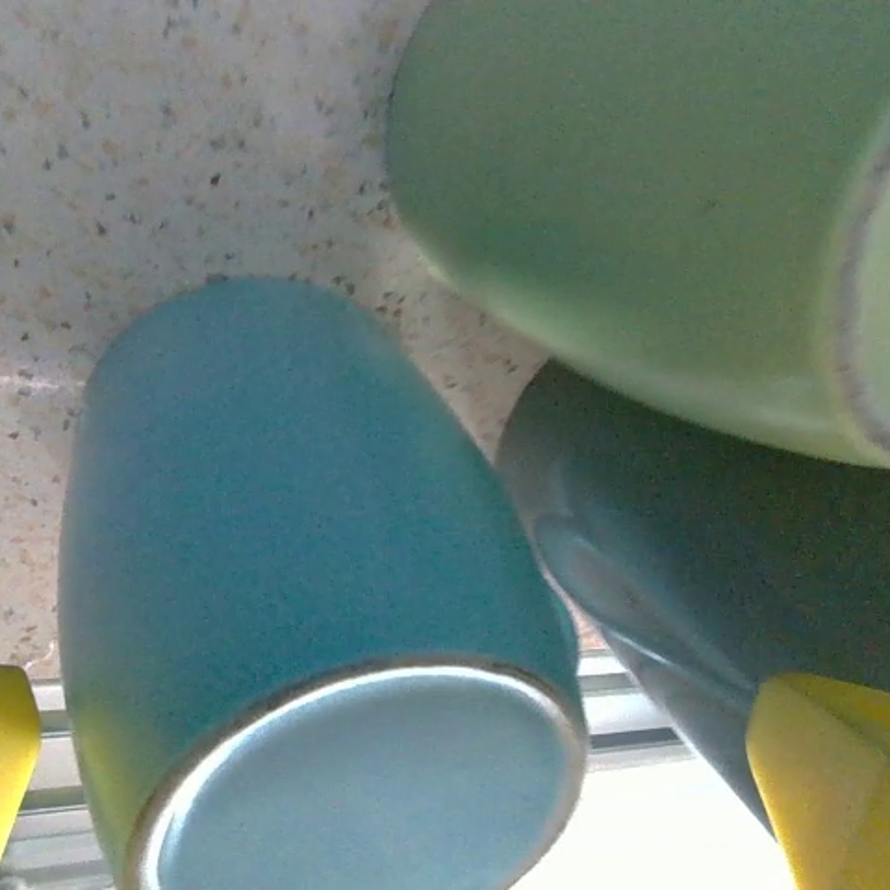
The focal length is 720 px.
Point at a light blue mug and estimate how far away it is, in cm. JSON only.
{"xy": [319, 653], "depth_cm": 7.4}
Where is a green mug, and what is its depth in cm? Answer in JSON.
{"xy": [707, 195], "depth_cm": 7.7}
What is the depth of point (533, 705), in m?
0.08
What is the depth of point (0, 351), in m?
0.15
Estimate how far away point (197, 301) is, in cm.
14.3
